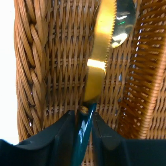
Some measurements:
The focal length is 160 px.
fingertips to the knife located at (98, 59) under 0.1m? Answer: Yes.
